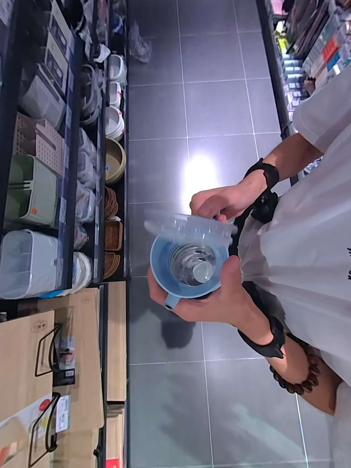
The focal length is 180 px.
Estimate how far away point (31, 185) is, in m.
0.549
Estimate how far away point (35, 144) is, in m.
0.605
